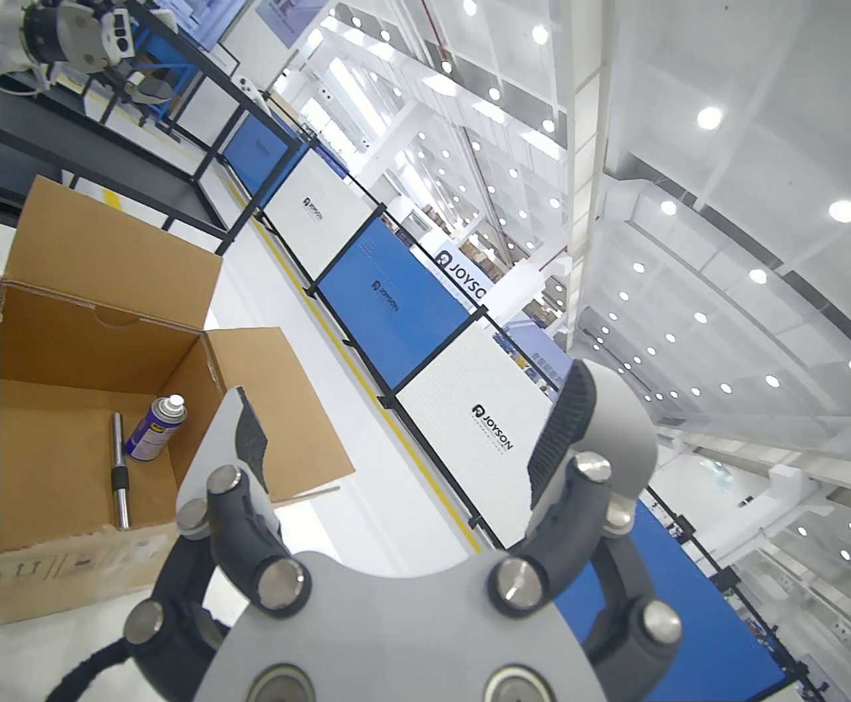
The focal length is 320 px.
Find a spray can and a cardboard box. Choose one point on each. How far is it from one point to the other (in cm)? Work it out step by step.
Spray can: at (167, 413), depth ≈ 40.3 cm
Cardboard box: at (104, 300), depth ≈ 38.8 cm
Offset in the image plane ≈ 16.3 cm
Depth offset = 40.3 - 38.8 = 1.5 cm
Straight-line distance = √(offset in the image plane² + depth offset²) = √(16.3² + 1.5²) = 16.4 cm
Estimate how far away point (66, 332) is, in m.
0.380
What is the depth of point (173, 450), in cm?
45.7
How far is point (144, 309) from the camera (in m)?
0.426
